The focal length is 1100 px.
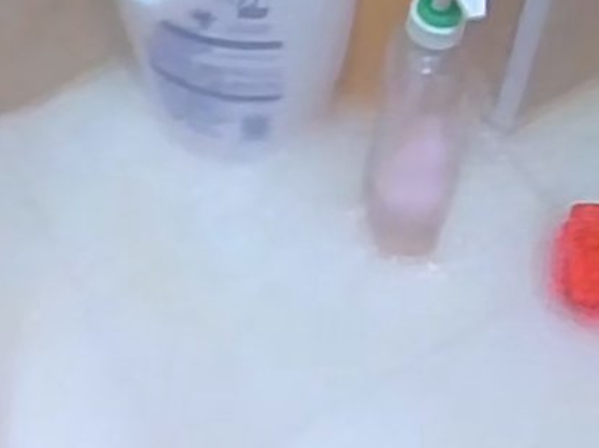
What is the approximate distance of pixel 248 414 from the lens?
2.085 ft

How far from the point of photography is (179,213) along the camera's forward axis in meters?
0.711

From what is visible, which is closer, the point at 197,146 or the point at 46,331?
the point at 46,331

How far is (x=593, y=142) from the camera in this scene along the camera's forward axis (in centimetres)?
74.1

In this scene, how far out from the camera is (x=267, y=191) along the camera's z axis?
28.52 inches

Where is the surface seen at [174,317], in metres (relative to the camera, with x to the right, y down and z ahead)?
(-0.075, 0.056, 0.667)

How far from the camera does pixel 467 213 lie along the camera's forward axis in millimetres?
713

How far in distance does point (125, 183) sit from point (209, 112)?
74 mm

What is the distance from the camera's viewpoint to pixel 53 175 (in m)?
0.717

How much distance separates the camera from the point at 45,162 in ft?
2.368

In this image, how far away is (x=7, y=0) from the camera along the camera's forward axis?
644 millimetres

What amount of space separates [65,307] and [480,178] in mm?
278

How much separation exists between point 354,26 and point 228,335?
0.204 m

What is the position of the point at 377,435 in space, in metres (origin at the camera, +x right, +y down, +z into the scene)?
(0.044, 0.119, 0.623)

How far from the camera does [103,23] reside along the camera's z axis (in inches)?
26.49

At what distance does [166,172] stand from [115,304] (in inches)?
4.16

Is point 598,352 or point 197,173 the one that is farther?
point 197,173

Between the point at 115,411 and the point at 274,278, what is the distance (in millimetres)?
124

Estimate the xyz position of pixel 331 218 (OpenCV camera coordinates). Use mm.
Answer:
(21, -4, 712)

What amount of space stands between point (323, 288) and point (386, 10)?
17.3 centimetres
